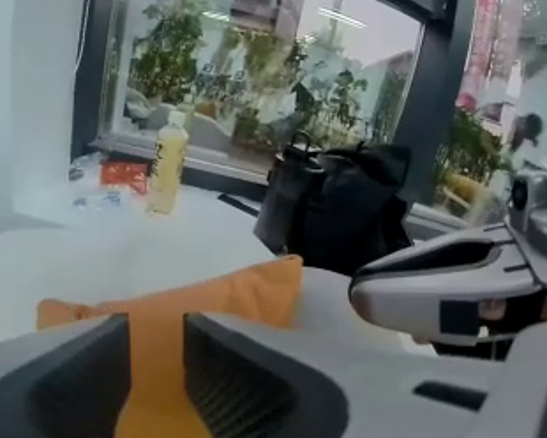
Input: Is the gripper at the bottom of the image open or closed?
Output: Partly open.
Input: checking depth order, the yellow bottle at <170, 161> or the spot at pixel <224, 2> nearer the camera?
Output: Pretty sure it's the yellow bottle at <170, 161>.
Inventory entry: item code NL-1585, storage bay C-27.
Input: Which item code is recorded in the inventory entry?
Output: The recorded item code is NL-1585.
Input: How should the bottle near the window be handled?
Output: It should be grasped gently around its body and kept upright.
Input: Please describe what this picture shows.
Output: The picture shows a gripper's dark jaws around an orange cloth on a white surface, with a bottle of yellow liquid, a black bag and another robotic gripper nearby, in front of a window with plants beyond it.
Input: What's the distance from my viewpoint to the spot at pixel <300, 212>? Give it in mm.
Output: Somewhere near 506 mm.
